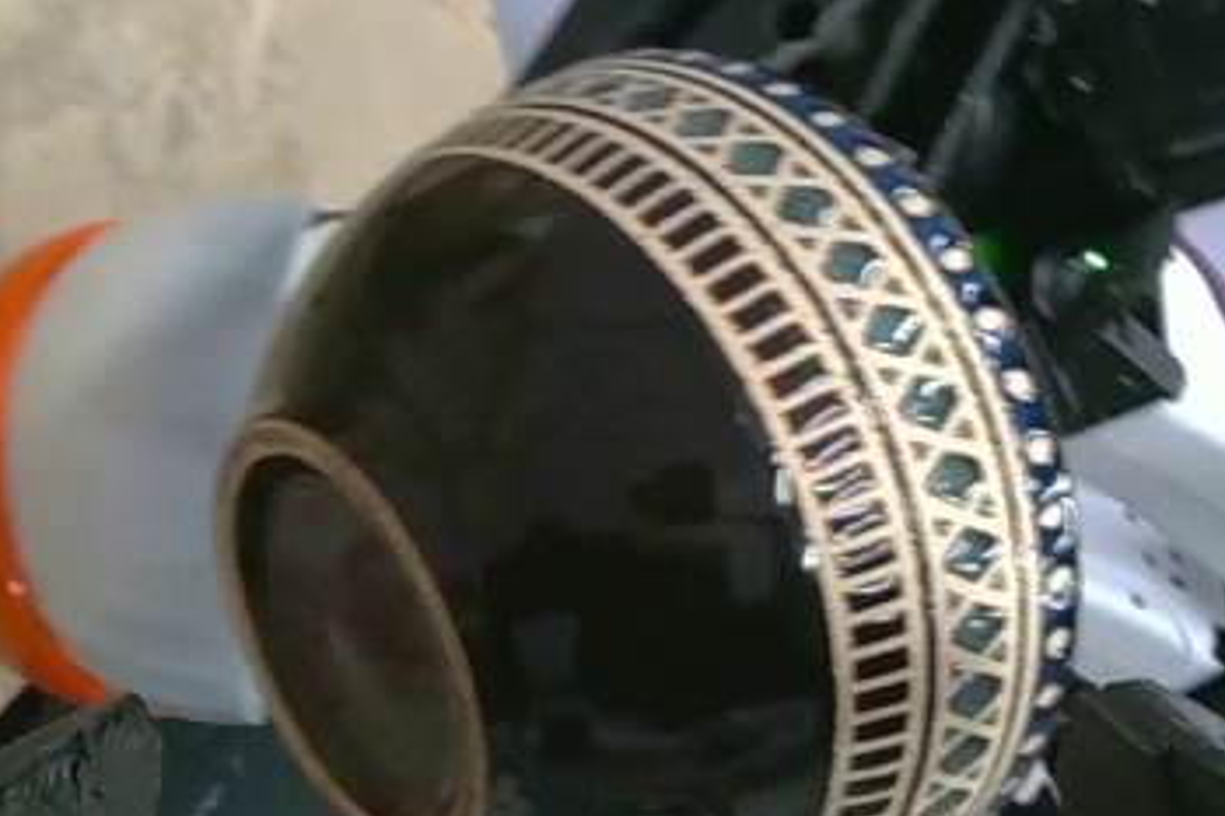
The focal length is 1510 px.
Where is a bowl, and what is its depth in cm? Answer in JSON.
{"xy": [645, 495], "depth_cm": 14.3}
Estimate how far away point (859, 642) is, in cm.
14.6
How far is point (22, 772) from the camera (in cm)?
11.9
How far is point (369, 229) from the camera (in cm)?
16.9
